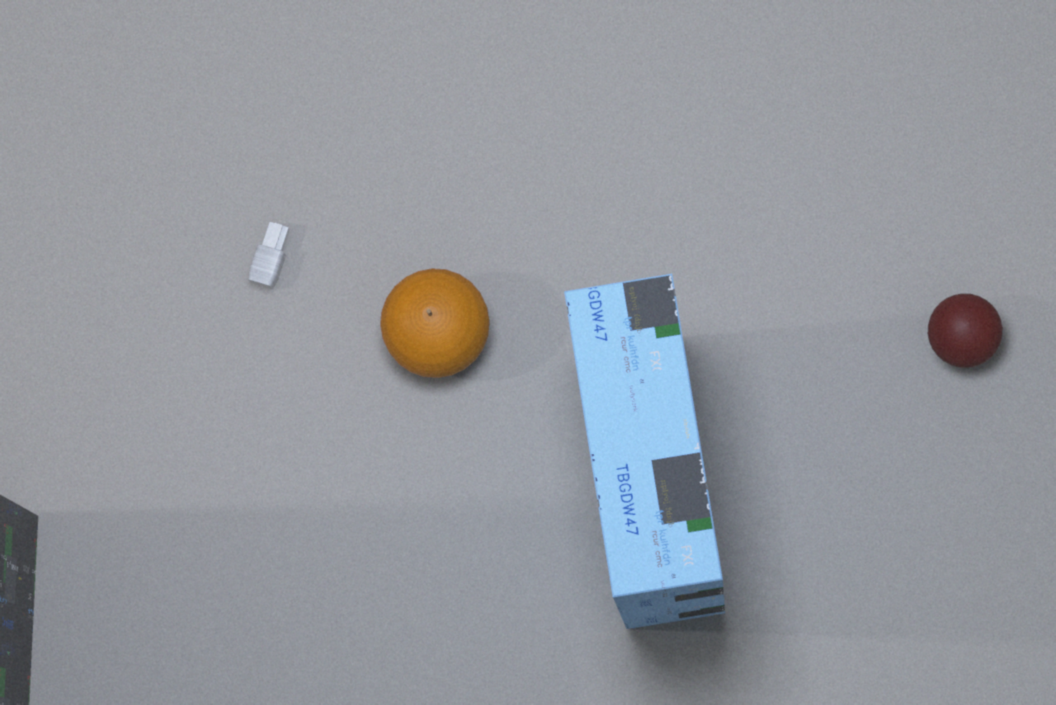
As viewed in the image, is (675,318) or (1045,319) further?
(1045,319)

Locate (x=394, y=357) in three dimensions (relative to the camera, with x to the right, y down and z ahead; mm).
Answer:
(-77, 3, 1914)

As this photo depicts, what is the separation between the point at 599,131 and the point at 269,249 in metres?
0.207

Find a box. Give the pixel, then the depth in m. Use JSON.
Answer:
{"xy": [645, 451], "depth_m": 1.732}

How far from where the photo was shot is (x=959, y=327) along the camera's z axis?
1.888m

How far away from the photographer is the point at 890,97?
1.956 m

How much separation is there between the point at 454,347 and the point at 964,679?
347 millimetres

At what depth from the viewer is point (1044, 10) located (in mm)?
1959

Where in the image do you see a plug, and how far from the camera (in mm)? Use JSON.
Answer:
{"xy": [269, 257], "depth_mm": 1950}

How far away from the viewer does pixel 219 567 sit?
193.6 cm

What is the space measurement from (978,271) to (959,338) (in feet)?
0.209

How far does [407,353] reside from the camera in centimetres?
190.1

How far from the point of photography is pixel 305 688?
6.303ft

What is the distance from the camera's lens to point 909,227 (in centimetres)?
194.3

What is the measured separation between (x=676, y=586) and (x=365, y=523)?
27.6 centimetres

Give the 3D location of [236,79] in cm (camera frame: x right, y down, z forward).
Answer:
(-17.4, -16.3, 198.4)

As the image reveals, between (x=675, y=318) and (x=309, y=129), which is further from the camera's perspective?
(x=309, y=129)

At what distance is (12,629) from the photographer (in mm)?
1883
